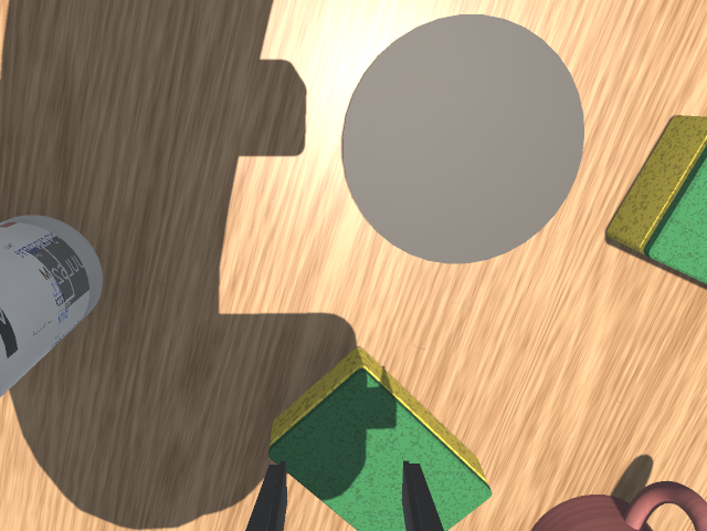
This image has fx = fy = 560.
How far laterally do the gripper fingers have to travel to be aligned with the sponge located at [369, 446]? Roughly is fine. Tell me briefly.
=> For the sponge located at [369, 446]: 1 cm to the right.
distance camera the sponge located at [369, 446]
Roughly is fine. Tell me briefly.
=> About 25 cm from the camera.
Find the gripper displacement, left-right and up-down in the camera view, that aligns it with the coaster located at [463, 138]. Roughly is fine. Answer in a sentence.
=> That's 5 cm to the right and 7 cm up.
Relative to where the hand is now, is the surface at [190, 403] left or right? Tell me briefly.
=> The surface at [190, 403]? left.
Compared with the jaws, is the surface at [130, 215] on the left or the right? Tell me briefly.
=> Left.
